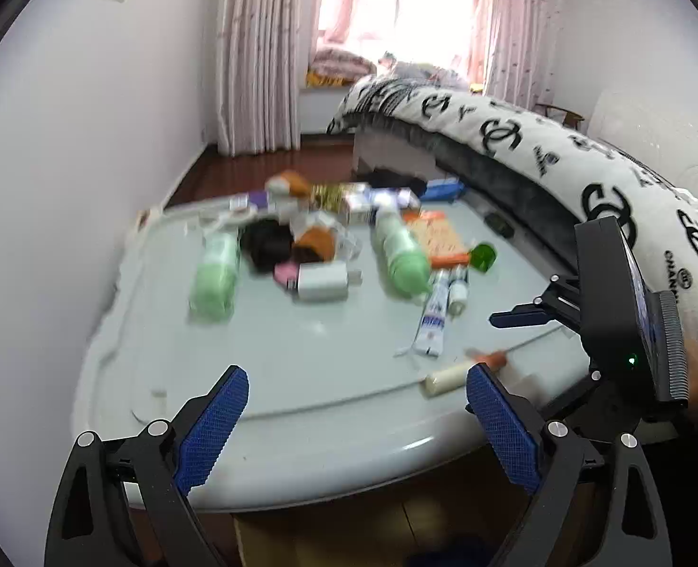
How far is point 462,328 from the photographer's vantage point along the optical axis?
28.4cm

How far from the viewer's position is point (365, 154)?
138.1 centimetres

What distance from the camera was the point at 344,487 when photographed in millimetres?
167

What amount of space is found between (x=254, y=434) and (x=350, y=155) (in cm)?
194.2

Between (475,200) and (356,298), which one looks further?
(475,200)

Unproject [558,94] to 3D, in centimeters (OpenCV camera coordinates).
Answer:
(215.2, -200.2, 194.9)

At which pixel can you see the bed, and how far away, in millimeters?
[523,130], 428 millimeters

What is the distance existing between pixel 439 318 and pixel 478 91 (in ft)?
8.634

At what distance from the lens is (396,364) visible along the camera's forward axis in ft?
0.815

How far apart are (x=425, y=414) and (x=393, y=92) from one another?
0.990 m

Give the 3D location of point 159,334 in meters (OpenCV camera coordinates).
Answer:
(-0.195, 0.051, 0.252)

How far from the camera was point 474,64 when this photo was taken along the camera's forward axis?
2096 millimetres

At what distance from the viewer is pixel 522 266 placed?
1.233 ft

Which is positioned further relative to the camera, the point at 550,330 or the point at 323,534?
the point at 323,534

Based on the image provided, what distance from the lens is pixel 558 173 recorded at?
351mm

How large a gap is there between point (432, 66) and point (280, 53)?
1.202 metres

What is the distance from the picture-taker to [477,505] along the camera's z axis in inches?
15.19

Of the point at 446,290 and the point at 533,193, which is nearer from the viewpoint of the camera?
the point at 446,290
